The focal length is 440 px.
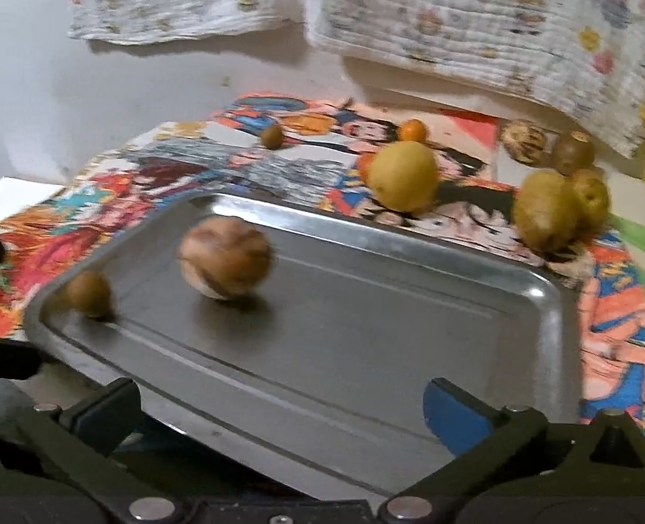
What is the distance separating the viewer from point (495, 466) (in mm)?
66

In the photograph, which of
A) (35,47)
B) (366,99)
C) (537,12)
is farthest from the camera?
(35,47)

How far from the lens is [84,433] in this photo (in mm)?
83

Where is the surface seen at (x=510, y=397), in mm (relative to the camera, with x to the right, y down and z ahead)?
(95, 66, 198)

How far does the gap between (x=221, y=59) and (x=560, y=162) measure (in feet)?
1.652

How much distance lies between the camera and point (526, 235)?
302 millimetres

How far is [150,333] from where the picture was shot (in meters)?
0.236

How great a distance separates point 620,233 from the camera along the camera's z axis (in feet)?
1.111

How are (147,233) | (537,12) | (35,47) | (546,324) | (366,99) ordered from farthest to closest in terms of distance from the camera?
(35,47), (366,99), (537,12), (147,233), (546,324)

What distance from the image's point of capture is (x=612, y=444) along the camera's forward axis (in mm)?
73

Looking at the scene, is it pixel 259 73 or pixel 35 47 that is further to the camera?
pixel 35 47

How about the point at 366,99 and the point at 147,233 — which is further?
the point at 366,99

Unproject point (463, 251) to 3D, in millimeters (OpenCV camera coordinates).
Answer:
(96, -8, 287)

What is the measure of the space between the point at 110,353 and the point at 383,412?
15.0cm

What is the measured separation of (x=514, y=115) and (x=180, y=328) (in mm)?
457

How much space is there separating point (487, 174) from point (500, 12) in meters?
0.196

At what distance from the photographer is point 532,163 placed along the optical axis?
0.454 metres

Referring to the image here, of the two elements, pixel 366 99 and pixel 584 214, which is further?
pixel 366 99

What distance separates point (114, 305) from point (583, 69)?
20.29 inches

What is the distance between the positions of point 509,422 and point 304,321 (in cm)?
17.0

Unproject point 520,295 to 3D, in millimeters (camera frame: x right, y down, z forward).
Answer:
(129, 21, 266)

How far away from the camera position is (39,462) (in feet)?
0.209

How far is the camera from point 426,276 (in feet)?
0.929
